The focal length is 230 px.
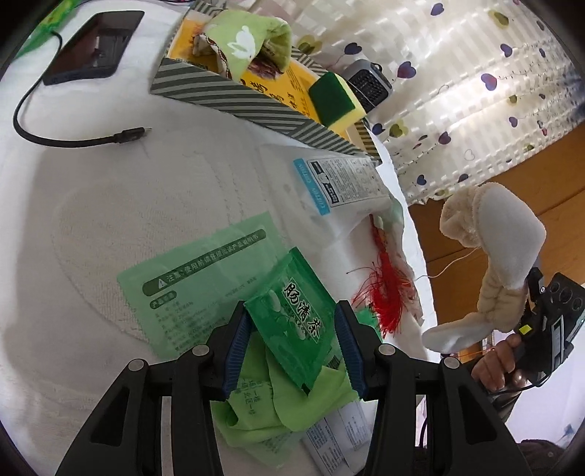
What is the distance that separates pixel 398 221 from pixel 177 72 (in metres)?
0.281

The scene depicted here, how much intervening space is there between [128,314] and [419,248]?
511mm

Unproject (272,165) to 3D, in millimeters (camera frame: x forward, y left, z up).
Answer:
(189, 18, 73)

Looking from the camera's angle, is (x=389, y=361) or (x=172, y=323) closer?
(x=389, y=361)

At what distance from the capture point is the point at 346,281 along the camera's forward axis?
0.684ft

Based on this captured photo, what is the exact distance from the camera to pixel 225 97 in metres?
0.148

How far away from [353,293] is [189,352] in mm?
170

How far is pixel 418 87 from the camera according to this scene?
44.8 cm

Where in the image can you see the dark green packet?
[296,322]

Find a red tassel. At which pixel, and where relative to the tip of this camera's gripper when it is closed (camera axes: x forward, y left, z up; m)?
(384, 286), offset (0.127, -0.113, -0.011)

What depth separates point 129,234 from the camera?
0.315 ft

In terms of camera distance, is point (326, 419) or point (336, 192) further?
point (336, 192)

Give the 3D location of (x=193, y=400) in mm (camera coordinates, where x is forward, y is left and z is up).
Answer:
(52, 30, -45)

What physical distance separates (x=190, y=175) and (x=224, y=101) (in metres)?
0.079

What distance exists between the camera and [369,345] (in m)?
0.079

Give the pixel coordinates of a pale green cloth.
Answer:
[256, 403]

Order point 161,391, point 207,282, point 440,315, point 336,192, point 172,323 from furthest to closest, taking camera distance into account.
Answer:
point 440,315, point 336,192, point 207,282, point 172,323, point 161,391

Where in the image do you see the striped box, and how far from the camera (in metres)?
[256,99], 0.158 metres

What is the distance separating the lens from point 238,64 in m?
0.144

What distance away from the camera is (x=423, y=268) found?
0.419 meters

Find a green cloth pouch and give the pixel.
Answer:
[249, 40]

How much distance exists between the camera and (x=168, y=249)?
0.110m

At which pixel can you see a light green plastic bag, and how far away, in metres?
[197, 278], 0.116 metres
